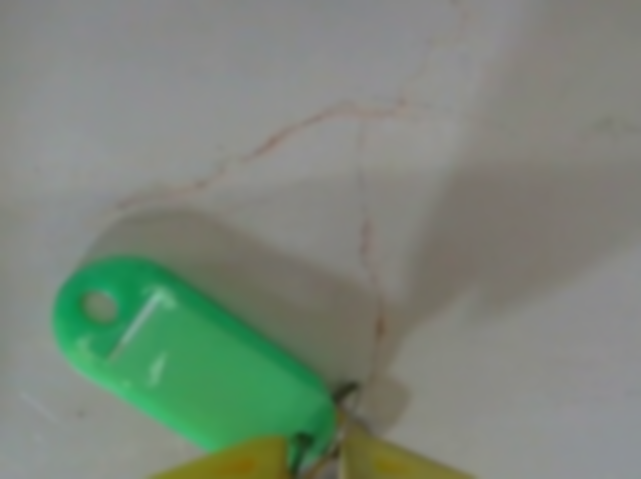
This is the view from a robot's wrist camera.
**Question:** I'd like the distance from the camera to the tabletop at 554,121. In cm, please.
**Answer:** 8.5 centimeters.

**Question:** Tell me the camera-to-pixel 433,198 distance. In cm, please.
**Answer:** 8.8 centimeters.

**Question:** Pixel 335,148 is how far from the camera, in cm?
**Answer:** 8.4 centimeters.

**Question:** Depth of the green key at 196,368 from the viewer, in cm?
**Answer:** 9.1 centimeters.

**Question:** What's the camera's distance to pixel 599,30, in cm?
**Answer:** 8.1 centimeters.

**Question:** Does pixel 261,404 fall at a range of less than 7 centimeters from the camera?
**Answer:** No.

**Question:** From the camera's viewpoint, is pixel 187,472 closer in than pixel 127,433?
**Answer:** Yes.

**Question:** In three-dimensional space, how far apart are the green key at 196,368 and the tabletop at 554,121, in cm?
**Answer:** 6.5 centimeters.

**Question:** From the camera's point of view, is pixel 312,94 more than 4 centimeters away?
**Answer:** Yes.

